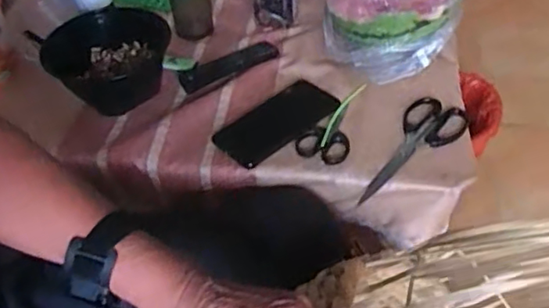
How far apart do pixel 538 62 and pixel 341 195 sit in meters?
0.911

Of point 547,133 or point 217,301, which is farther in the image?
point 547,133

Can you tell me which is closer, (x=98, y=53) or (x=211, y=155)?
(x=211, y=155)

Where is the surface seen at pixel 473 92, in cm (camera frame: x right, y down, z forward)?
(37.3, -11.5, 107.2)

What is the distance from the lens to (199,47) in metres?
0.857

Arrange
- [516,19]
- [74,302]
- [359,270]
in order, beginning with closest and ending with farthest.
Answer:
1. [74,302]
2. [359,270]
3. [516,19]

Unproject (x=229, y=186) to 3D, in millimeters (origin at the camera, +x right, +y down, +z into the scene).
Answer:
(-54, 39, 684)

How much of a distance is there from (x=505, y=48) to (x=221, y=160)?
102.0cm

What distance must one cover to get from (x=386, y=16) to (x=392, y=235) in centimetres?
26.4

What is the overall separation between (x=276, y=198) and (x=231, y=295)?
0.874 ft

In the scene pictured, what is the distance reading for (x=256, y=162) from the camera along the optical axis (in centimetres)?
68.2

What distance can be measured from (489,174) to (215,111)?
0.839 metres

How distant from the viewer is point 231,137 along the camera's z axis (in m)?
0.704

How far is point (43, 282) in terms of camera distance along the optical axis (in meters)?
0.457

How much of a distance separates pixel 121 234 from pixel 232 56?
428mm

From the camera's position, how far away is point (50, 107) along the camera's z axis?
0.783 meters

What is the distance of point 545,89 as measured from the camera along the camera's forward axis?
131.6 cm

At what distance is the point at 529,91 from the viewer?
1330 millimetres

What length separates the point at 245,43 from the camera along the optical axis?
0.846 m

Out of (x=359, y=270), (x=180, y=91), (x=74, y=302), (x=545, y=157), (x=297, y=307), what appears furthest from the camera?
(x=545, y=157)

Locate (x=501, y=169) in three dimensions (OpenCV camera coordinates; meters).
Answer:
(0.529, 0.035, 1.330)

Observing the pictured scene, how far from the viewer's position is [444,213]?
660mm
